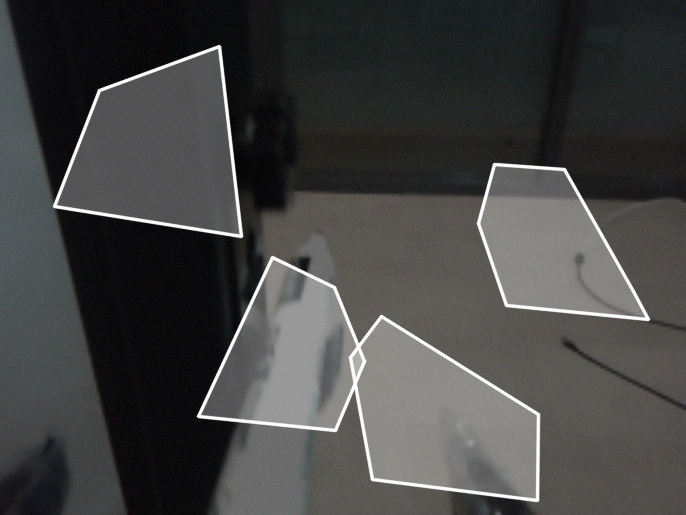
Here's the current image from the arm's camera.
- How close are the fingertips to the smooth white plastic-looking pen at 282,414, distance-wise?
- 0.011 m
